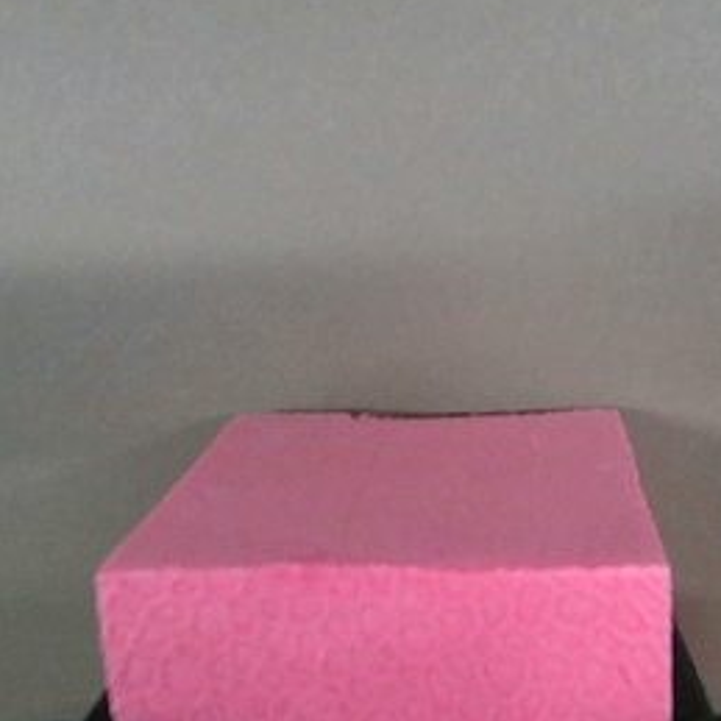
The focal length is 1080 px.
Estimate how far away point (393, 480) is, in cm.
14.1
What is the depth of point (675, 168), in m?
0.17
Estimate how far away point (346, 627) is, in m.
0.11
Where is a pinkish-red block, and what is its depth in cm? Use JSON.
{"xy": [388, 630], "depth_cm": 11.2}
